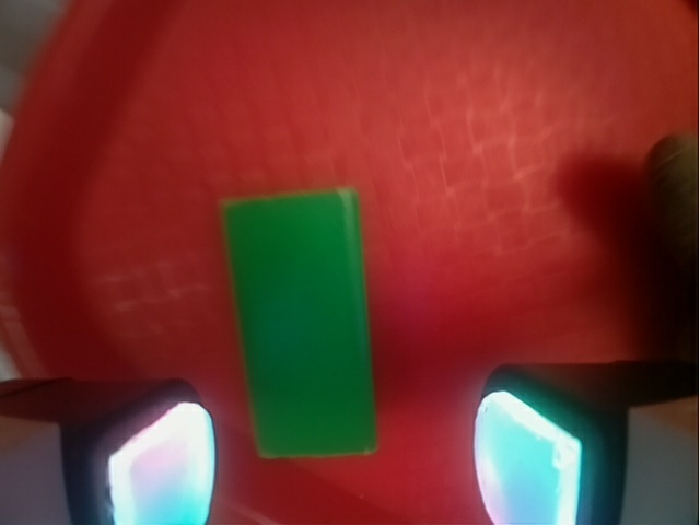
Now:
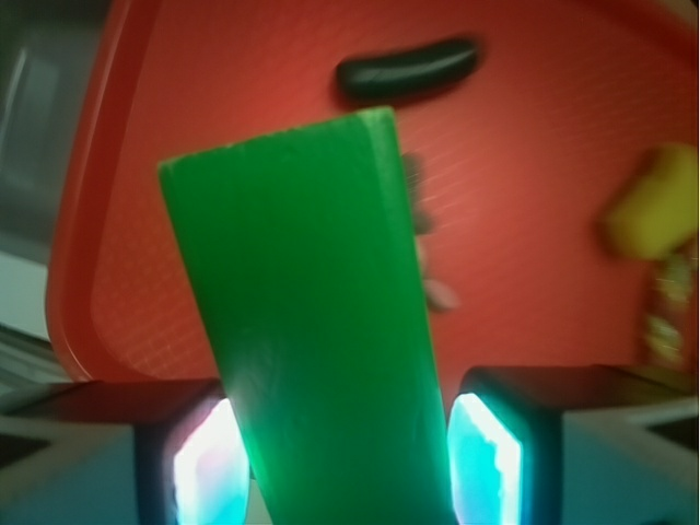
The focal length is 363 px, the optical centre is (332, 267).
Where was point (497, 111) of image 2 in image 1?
out of view
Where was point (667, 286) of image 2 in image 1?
out of view
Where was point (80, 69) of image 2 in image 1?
out of view
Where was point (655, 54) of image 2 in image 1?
out of view
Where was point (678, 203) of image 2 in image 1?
out of view
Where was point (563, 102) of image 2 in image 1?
out of view
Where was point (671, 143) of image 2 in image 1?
out of view
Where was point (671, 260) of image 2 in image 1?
out of view
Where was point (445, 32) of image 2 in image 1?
out of view
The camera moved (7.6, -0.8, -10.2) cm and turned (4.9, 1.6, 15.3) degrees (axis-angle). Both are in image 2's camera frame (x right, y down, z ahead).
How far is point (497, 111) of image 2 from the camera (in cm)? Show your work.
Same point in image 1: out of view, so can't triangulate
Estimated depth ≈ 18.9 cm
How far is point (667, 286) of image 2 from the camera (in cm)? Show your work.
Same point in image 1: out of view, so can't triangulate
Estimated depth ≈ 19.1 cm
